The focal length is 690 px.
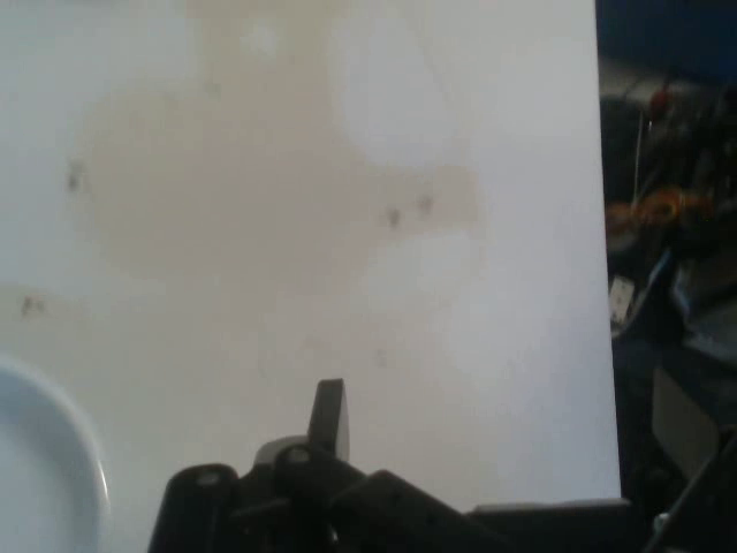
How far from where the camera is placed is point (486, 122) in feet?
1.399

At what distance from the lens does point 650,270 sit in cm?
78.7

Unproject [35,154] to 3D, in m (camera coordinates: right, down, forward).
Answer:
(-0.187, -0.068, 0.393)

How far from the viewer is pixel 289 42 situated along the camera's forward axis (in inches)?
16.83

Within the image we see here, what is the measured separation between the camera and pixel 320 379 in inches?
14.77

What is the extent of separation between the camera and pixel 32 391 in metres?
0.357

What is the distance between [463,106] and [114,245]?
22.0 centimetres

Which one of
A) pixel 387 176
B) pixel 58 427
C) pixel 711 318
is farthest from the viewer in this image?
pixel 711 318

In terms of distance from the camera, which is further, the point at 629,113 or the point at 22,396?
the point at 629,113

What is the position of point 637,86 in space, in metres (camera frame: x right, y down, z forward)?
(0.333, -0.235, 0.875)

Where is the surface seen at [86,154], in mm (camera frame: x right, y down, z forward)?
(-159, -68, 396)

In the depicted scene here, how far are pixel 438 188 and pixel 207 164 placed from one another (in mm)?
134

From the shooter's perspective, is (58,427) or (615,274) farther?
(615,274)

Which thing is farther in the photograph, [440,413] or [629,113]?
[629,113]

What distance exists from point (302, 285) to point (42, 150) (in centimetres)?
16.5

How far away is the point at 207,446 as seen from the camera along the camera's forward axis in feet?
1.186

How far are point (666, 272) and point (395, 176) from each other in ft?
1.632

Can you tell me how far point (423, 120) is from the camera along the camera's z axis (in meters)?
0.423

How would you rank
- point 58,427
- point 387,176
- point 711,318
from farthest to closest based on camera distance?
point 711,318 > point 387,176 > point 58,427

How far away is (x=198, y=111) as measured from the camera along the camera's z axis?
410 millimetres

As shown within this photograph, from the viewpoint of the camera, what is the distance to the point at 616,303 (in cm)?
77.7

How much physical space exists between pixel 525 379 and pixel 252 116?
21.8 cm

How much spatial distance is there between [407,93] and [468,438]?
208 mm
